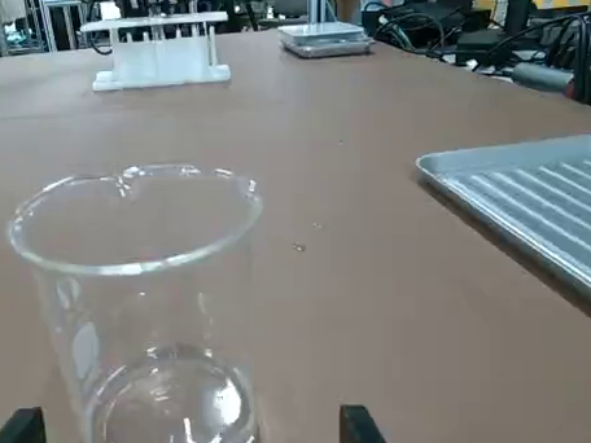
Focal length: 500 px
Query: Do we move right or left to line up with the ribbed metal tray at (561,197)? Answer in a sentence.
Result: The side of the gripper that the ribbed metal tray at (561,197) is on is the right.
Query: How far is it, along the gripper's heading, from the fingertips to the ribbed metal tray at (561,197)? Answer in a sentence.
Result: Projected onto the approach axis, the distance from the fingertips to the ribbed metal tray at (561,197) comes to 0.204 m.
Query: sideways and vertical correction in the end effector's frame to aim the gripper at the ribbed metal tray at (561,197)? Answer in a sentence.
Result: The in-plane displacement from the gripper axis to the ribbed metal tray at (561,197) amounts to 0.246 m to the right and 0.056 m up.
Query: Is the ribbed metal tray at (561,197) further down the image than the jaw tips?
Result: No.
